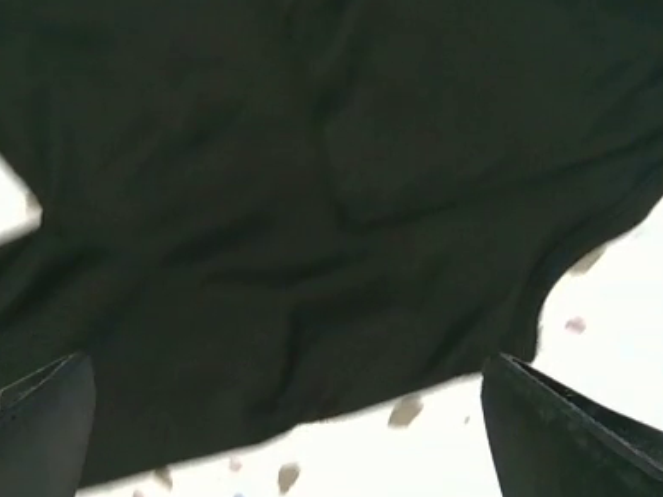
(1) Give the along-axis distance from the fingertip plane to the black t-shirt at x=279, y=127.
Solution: Something like 186 mm.
